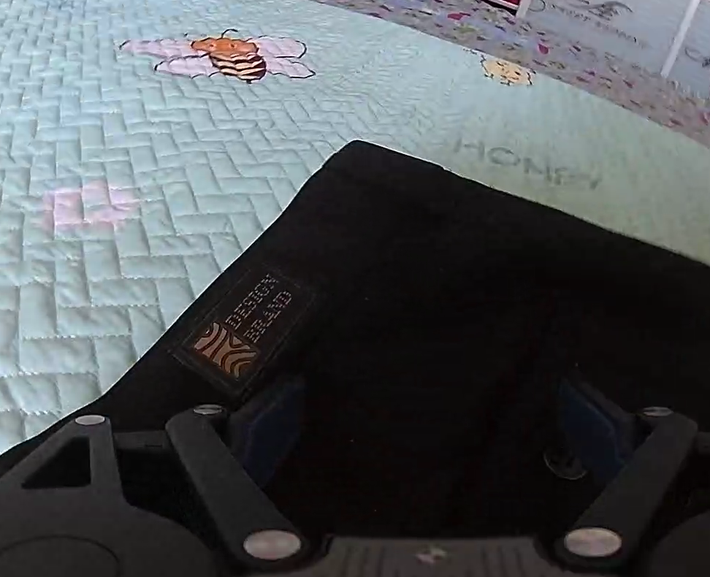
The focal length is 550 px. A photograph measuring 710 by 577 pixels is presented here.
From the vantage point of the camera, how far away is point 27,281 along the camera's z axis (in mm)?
184

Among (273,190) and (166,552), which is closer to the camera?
(166,552)

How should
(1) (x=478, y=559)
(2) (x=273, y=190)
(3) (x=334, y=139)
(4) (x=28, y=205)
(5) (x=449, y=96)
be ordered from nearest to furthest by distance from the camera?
(1) (x=478, y=559), (4) (x=28, y=205), (2) (x=273, y=190), (3) (x=334, y=139), (5) (x=449, y=96)

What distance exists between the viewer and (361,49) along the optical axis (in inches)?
21.65

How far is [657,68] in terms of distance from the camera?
6.237ft

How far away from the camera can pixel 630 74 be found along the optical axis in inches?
39.29

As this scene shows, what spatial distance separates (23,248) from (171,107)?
16.6 cm

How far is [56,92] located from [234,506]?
0.34 metres

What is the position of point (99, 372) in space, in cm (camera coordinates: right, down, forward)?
(-8.5, 2.8, 16.4)

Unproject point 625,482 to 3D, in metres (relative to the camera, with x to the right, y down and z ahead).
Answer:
(0.039, 0.030, 0.071)

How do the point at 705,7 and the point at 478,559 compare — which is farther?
the point at 705,7

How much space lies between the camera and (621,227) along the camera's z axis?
0.36 metres

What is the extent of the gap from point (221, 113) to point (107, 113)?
7.7 cm

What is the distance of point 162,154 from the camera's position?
11.04 inches

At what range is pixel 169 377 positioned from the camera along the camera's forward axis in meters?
0.14

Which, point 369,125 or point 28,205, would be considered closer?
point 28,205

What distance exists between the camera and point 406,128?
0.40m

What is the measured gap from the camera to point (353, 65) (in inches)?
19.50

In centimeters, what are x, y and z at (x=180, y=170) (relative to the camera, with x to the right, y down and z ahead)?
(-9.3, -6.0, 27.2)

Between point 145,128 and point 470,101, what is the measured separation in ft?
1.04

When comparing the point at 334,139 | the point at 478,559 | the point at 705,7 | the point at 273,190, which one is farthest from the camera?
the point at 705,7

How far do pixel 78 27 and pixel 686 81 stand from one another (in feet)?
7.60

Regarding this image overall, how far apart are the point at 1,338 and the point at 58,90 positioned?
0.22 metres
